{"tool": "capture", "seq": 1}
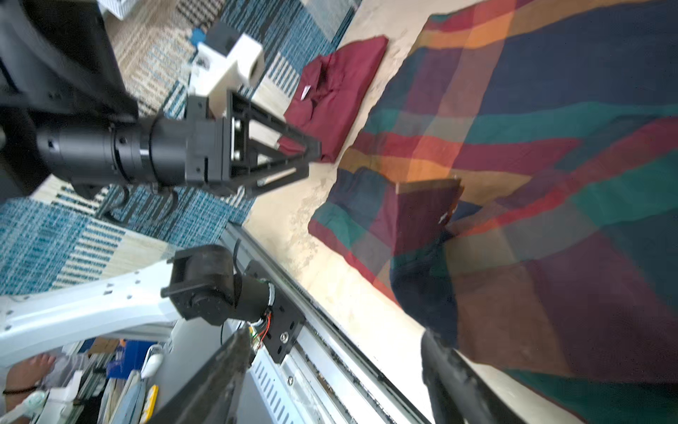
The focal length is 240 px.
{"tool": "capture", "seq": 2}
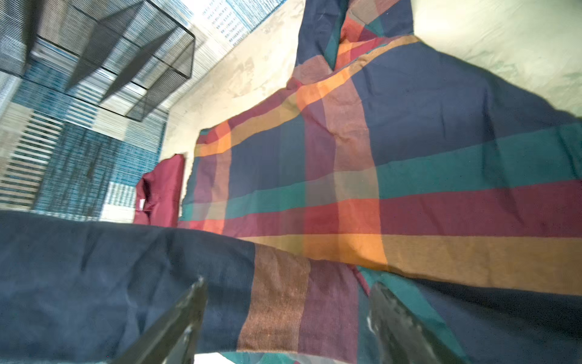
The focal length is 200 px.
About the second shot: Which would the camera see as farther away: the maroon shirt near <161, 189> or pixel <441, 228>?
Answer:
The maroon shirt near <161, 189>.
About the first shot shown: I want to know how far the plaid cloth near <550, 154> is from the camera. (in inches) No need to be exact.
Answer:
8 inches.
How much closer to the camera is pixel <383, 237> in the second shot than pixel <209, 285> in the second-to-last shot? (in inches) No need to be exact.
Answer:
4 inches.
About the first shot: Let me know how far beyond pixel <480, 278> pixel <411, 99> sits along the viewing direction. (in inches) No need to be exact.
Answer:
6 inches.
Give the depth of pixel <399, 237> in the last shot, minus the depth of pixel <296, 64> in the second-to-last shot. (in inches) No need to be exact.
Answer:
-19 inches.
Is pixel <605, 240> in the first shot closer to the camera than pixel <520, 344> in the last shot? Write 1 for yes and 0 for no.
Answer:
0
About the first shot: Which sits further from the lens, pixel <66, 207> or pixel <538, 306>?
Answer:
Pixel <66, 207>.
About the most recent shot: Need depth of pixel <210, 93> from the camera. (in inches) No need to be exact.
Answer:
23 inches.
